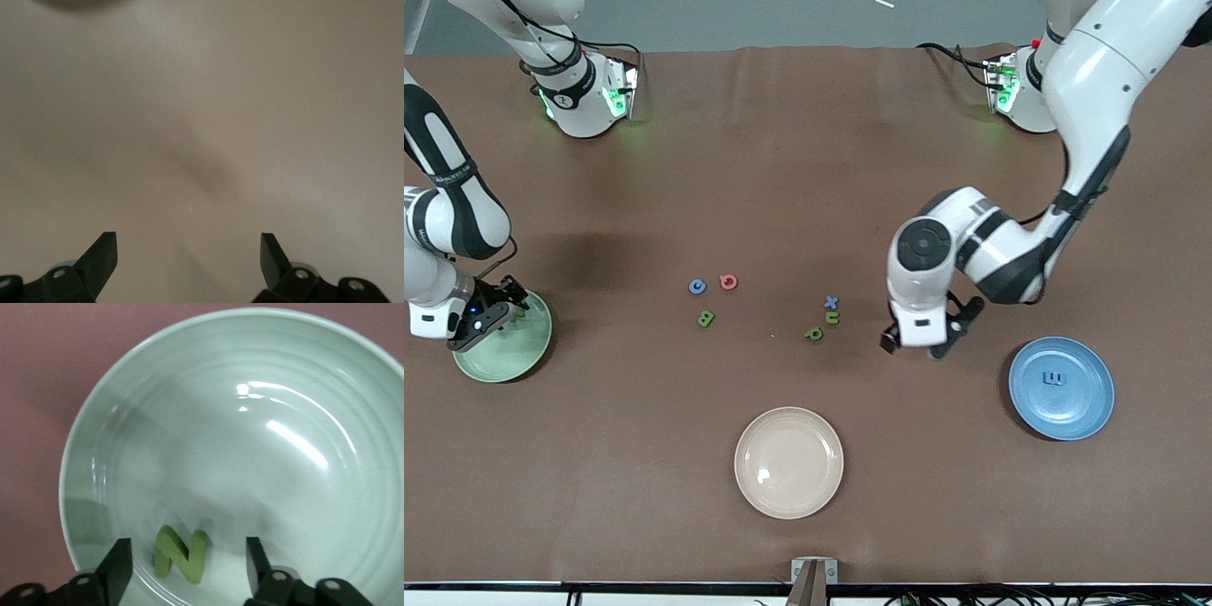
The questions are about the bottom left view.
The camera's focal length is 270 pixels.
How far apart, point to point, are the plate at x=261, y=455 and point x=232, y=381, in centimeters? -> 4.4 cm
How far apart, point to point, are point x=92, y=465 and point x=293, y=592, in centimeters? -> 11.8 cm
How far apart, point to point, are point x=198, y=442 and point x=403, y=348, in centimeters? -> 11.9 cm
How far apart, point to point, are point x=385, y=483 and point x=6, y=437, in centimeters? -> 22.3 cm
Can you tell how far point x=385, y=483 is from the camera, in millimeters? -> 144 mm
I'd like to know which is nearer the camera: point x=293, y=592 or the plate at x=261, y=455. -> Point x=293, y=592
